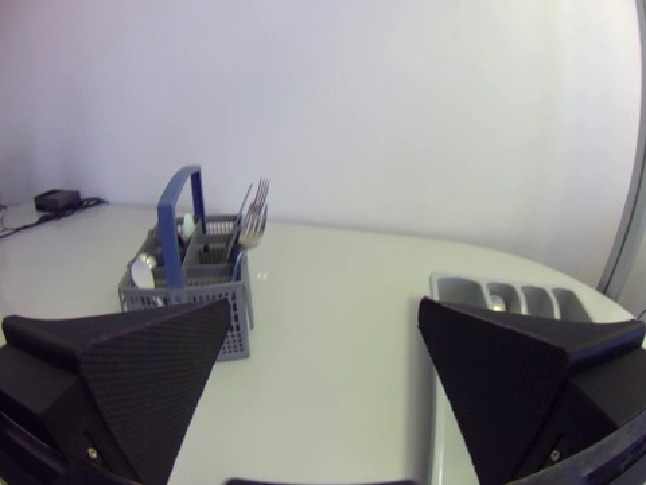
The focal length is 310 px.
* **sensor-to-organizer seen at (517, 299) distance (centimetres):** 40.3
* **the spot at pixel (220, 379) z distance from camera (centimetres):** 33.0
* **camera distance the spot at pixel (89, 125) minus the spot at pixel (218, 11) (centimetres):** 20.1
* **distance from camera to the spot at pixel (264, 476) (centimetres):** 22.1
* **farther from camera (the spot at pixel (275, 307) vs the spot at pixel (448, 131)):** spot at pixel (448, 131)
* **the spot at pixel (505, 41) range from camera (centimetres):** 51.2
